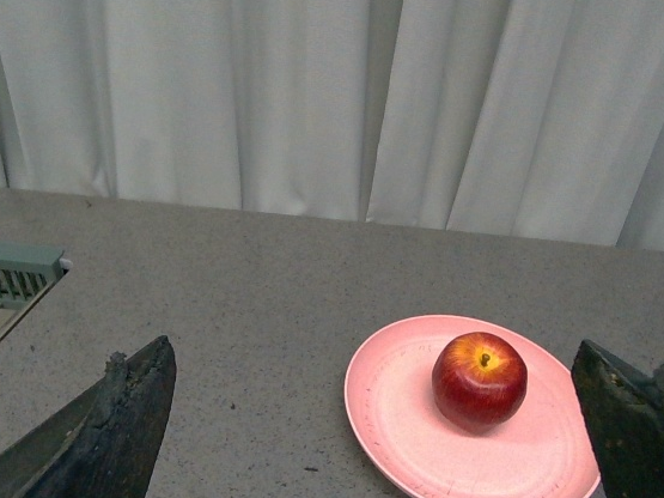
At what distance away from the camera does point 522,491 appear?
37.4cm

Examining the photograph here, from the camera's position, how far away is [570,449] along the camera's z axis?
403 millimetres

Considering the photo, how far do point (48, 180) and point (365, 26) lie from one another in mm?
557

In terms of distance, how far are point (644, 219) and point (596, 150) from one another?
161 mm

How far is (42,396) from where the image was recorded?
16.91 inches

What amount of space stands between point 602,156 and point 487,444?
46.4 cm

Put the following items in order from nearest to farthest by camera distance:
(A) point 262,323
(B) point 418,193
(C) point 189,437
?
1. (C) point 189,437
2. (A) point 262,323
3. (B) point 418,193

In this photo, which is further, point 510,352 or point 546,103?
point 546,103

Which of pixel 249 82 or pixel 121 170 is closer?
pixel 249 82

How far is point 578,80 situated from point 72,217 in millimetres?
736

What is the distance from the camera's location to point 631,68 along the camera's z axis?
2.009ft

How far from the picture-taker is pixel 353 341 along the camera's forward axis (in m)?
0.518

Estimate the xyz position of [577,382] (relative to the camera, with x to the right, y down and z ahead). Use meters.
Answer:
(0.051, 0.028, 0.098)

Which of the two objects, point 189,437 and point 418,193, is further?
point 418,193

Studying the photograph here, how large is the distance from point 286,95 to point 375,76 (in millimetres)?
124

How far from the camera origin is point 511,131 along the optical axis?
0.649 m

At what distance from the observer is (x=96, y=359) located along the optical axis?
47.2cm

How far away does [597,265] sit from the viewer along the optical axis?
693 millimetres

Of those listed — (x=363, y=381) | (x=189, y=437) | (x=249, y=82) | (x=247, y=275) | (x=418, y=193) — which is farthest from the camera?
(x=418, y=193)

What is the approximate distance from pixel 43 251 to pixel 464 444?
0.569m

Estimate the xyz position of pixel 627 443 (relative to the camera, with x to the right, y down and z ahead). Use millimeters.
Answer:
(52, 34, 82)

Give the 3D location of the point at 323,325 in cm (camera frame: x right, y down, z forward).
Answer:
(-1.0, 8.6, 53.8)

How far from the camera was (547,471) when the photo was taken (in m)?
0.390
